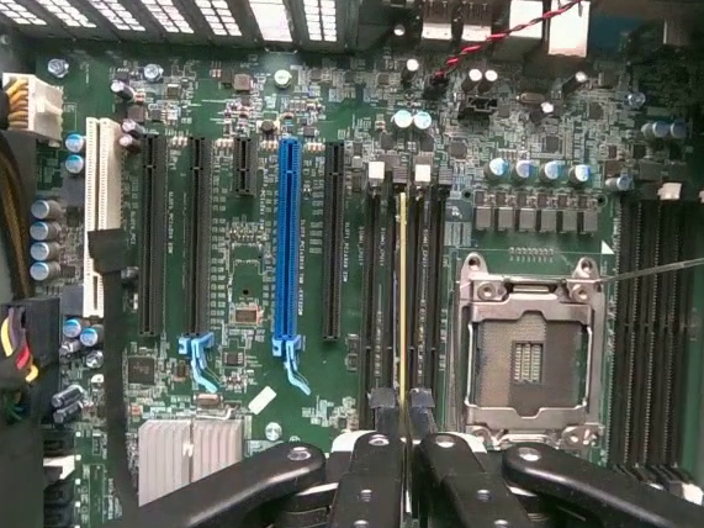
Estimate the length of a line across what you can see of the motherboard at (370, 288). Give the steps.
Real size: about 31.0 cm
Edges: (37, 288), (693, 288)
Apparent size = 693 - 37 = 656 px
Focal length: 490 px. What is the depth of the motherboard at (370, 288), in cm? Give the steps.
Depth = focal length * real size / apparent size = 490 * 31.0 / 656 = 23.2 cm
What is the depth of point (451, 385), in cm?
23.1
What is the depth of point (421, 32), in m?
0.216
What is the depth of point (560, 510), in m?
0.095
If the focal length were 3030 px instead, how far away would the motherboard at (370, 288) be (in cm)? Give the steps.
Depth = focal length * real size / apparent size = 3030 * 31.0 / 656 = 143.2 cm
